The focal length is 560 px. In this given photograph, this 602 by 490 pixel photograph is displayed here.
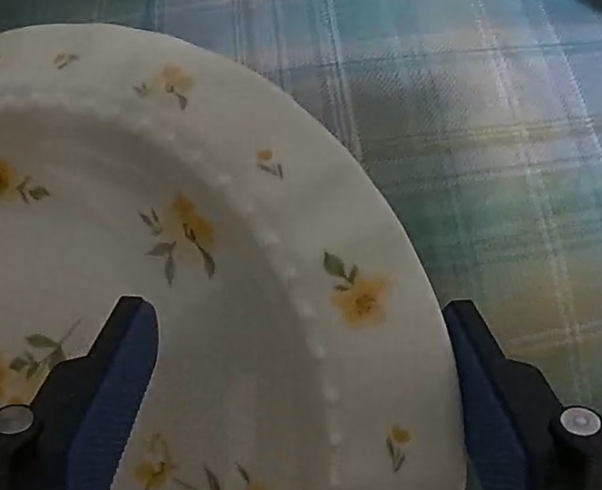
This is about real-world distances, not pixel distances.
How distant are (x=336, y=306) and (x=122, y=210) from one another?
0.200 feet

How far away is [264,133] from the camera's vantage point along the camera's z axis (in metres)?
0.119

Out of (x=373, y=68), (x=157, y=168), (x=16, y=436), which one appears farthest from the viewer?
(x=373, y=68)

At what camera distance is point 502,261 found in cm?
14.2

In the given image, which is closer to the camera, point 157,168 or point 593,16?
point 157,168

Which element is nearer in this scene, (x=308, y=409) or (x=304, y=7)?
(x=308, y=409)

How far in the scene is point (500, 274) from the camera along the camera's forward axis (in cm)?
14.1

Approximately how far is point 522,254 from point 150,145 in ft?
0.325

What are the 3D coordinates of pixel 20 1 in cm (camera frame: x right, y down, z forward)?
(-10.8, -9.0, 17.9)

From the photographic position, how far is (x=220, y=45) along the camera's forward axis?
0.548ft

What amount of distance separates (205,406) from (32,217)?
68 mm

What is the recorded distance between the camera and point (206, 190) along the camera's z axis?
0.392ft

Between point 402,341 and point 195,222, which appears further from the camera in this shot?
point 195,222

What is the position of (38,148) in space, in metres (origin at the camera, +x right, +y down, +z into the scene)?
(-0.068, -0.023, 0.132)

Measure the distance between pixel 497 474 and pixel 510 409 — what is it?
1.1cm

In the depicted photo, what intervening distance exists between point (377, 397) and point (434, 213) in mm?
62

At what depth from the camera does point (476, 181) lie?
0.490 feet

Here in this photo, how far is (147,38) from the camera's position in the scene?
12.9 cm

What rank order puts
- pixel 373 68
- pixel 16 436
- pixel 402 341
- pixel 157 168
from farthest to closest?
1. pixel 373 68
2. pixel 157 168
3. pixel 402 341
4. pixel 16 436

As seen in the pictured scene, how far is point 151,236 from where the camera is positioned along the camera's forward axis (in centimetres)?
13.3

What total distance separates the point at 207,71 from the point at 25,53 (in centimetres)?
5.2

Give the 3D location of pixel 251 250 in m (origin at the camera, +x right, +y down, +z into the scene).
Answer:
(-0.010, 0.001, 0.117)

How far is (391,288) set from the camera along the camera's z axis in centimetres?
10.8
